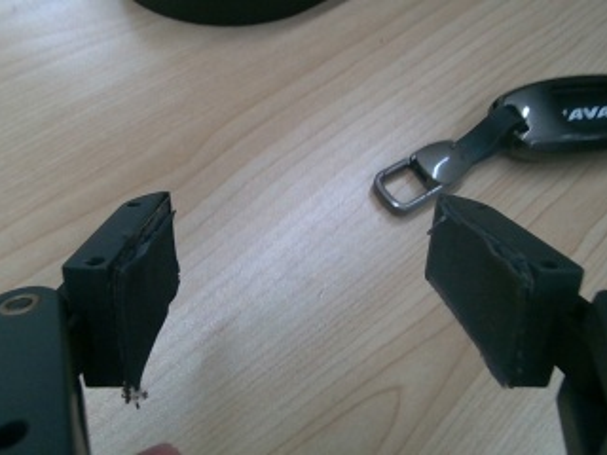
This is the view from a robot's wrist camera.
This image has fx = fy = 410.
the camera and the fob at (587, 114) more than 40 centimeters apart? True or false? False.
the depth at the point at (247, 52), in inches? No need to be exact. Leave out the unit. 8
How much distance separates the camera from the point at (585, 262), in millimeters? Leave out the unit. 172
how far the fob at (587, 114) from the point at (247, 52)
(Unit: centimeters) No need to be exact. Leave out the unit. 16
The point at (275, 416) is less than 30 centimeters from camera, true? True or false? True.
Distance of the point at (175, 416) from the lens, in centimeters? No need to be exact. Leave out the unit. 13
